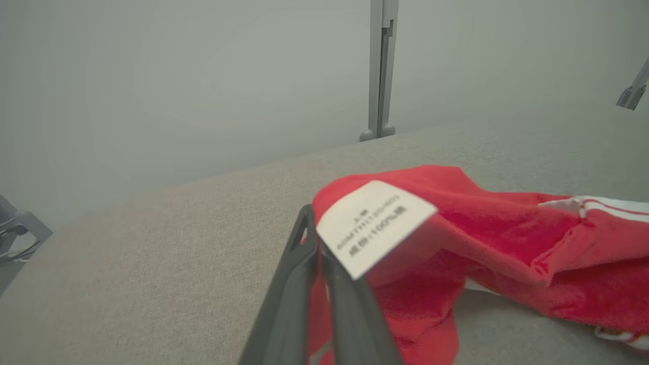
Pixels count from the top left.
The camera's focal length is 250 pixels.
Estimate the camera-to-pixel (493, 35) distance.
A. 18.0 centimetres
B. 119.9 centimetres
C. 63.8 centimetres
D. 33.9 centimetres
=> C
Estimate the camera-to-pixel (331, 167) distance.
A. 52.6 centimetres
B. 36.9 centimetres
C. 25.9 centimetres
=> B
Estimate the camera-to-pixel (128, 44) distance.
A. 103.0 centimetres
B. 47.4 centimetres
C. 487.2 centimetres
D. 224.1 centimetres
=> B
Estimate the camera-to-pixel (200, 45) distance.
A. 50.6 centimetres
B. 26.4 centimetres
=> A
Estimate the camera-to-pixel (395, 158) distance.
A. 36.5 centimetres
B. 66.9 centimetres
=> A
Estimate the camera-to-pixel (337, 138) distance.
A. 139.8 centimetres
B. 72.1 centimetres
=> B
